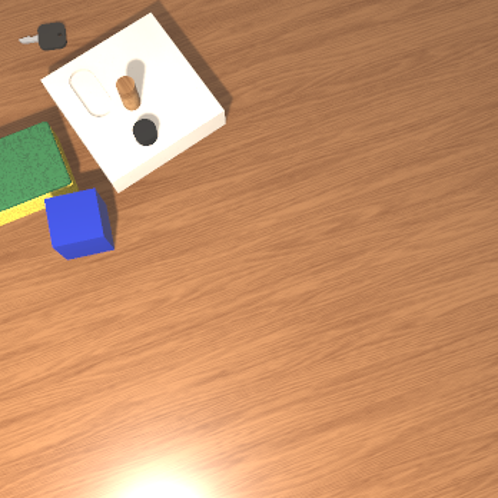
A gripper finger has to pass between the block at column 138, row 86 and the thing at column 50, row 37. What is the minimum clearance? approximately 0.034 m
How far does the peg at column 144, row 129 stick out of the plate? approximately 0.011 m
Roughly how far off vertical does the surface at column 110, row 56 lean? approximately 90°
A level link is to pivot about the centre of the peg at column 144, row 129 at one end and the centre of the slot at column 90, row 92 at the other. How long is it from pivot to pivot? approximately 0.065 m
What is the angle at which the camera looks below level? approximately 75°
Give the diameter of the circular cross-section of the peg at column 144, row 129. approximately 0.020 m
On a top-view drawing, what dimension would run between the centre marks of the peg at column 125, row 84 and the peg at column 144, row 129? approximately 0.034 m
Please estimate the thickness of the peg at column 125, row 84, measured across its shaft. approximately 0.016 m
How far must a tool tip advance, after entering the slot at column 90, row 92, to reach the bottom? approximately 0.004 m
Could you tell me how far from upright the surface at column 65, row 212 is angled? approximately 90°
